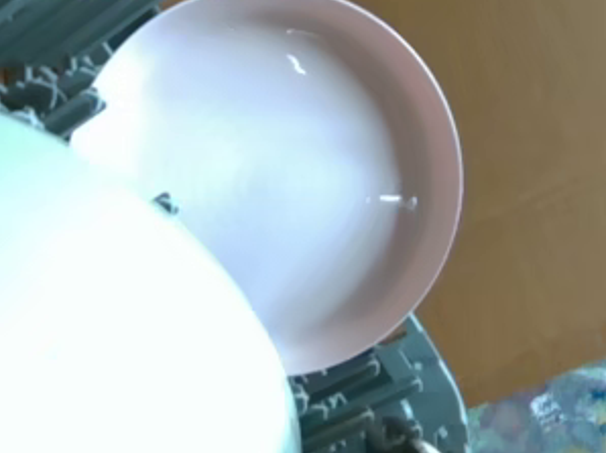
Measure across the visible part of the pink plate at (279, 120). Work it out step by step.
Actual span: about 18.1 cm
Edges: (164, 14), (425, 290)
Span in the image = sqrt((425 - 164)^2 + (290 - 14)^2) = 380 px
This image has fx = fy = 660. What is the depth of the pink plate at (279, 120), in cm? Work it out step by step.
Distance = focal length * actual span / span in the image = 660 * 18.1 / 380 = 31.4 cm
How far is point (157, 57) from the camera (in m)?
0.306
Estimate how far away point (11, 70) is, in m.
0.338
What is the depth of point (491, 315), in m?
0.810
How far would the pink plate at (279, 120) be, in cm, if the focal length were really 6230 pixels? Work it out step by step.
Distance = focal length * actual span / span in the image = 6230 * 18.1 / 380 = 296.7 cm
